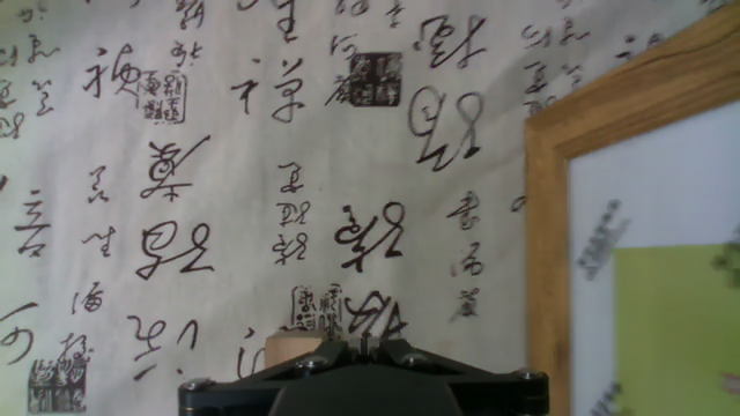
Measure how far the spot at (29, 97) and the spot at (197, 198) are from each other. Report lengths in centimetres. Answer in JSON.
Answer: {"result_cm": 17.6}
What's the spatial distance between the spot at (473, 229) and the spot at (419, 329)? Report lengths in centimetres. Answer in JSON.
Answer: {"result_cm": 9.7}
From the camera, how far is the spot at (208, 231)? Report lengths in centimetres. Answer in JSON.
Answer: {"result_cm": 45.1}
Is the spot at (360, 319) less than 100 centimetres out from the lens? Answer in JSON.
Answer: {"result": true}
